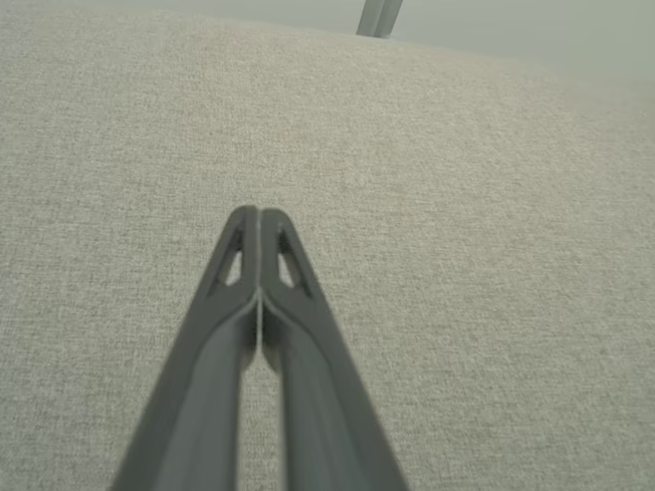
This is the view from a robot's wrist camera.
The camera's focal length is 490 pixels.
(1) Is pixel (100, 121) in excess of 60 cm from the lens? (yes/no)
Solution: no
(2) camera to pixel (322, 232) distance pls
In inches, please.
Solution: approximately 9.3 in
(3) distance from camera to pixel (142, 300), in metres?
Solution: approximately 0.187 m
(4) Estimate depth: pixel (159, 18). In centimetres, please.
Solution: approximately 36.5 cm
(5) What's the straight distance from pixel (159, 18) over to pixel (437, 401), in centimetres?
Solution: approximately 34.1 cm
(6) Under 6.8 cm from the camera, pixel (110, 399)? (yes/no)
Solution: no
